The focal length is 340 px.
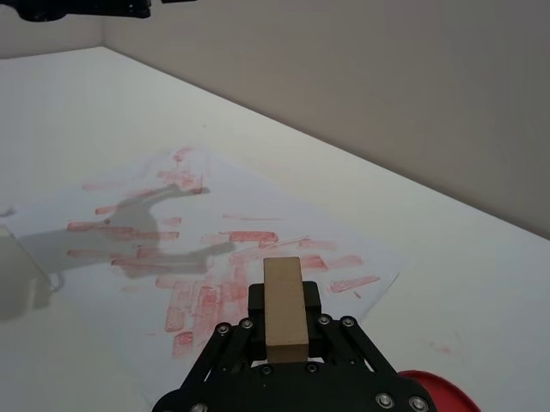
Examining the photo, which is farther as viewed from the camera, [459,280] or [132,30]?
[132,30]

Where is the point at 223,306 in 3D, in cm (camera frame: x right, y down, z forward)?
(-3.6, 6.9, 23.2)

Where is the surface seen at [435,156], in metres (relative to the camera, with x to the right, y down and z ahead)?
(0.175, -0.055, 0.371)

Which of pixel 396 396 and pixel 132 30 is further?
pixel 132 30

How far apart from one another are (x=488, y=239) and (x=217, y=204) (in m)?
0.252

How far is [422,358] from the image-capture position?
0.702 feet

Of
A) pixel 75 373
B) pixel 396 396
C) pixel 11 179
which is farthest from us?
pixel 11 179

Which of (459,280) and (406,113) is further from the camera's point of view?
(406,113)

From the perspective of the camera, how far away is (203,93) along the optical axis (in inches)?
21.43

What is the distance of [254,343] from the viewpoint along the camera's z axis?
0.138 m

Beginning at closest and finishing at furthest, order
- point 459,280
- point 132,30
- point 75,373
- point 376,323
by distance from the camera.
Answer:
point 75,373 < point 376,323 < point 459,280 < point 132,30

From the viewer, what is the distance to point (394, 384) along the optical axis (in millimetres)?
101

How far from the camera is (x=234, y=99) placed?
52.3cm

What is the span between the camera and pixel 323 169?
382mm

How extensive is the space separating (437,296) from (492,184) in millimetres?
166

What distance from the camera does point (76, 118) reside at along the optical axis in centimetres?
44.1

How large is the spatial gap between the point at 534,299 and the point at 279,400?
25.7 cm

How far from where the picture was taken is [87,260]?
25.6cm

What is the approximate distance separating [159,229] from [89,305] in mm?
82

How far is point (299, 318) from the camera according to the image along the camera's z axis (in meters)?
0.141

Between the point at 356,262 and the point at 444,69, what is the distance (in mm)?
219

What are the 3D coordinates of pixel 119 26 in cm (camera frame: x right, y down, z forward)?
(-30.5, -35.1, 65.0)

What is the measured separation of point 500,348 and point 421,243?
0.324 feet
